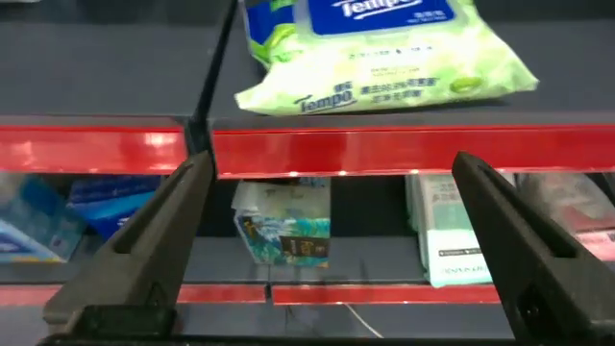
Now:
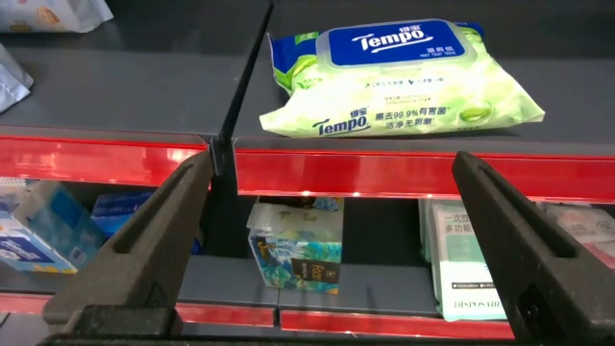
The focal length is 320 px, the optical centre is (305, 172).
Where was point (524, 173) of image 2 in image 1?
[514, 144]
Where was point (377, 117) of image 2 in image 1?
[362, 91]
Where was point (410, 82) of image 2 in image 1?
[398, 51]
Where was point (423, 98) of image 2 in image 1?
[411, 69]
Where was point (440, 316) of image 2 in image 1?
[428, 283]
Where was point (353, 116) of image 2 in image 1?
[336, 91]
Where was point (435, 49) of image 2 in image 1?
[424, 14]
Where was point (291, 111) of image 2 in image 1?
[270, 88]
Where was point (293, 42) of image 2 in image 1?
[269, 9]
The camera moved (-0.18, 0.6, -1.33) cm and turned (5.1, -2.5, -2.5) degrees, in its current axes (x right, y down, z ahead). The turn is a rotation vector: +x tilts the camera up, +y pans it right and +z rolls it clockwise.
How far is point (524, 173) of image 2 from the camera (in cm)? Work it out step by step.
Same point in image 1: (514, 144)
Lens distortion: small
Corrected for the turn = (514, 144) rotated by (-5.1, 2.5, 2.5) degrees = (534, 182)
Parallax in x = 534 − 524 = 10 px
Pixels from centre = 534 − 305 = 229 px
Depth = (focal length × move right − pixels from centre × move ahead) ÷ parallax = (320 × (-0.18) − 229 × (-1.33)) ÷ 10 = (-57.6 − (-304.57)) ÷ 10 = 246.97 ÷ 10 = 24.7 cm
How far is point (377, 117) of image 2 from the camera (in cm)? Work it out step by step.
Same point in image 1: (362, 91)
Lens distortion: small
Corrected for the turn = (362, 91) rotated by (-5.1, 2.5, 2.5) degrees = (378, 123)
Parallax in y = 123 − 117 = 6 px, too small to triangulate
Depth ≈ 22.0 cm
